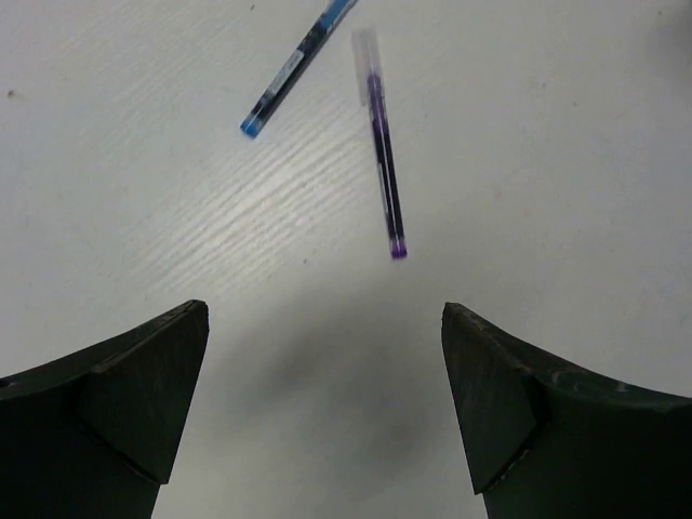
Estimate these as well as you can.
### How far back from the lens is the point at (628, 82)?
~27.3 cm

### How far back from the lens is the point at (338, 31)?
~26.1 cm

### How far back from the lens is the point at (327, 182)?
~26.2 cm

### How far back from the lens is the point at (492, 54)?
~26.7 cm

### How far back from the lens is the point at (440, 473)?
~26.9 cm

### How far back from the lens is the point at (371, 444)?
~26.6 cm

